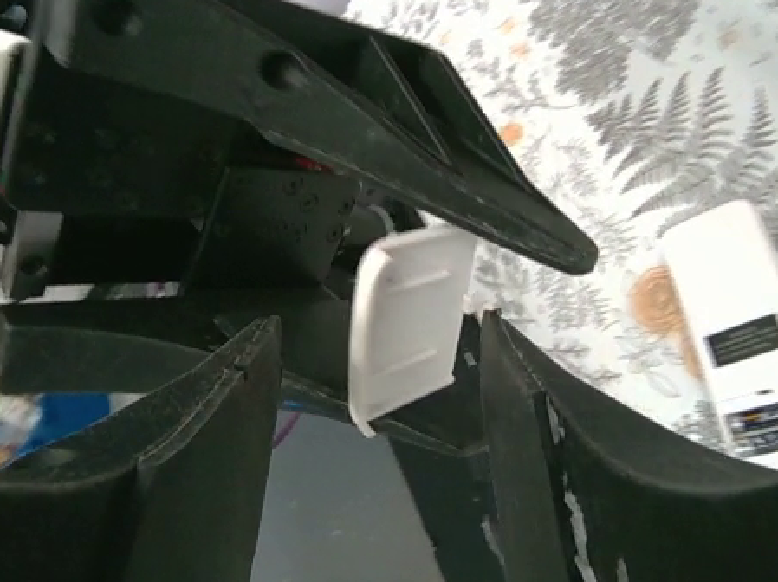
The left/right gap between the gripper fingers and the remote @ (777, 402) measures 18.9 centimeters right.
Looking down the gripper's axis, the fingertips are behind the remote by 7.0 centimeters.
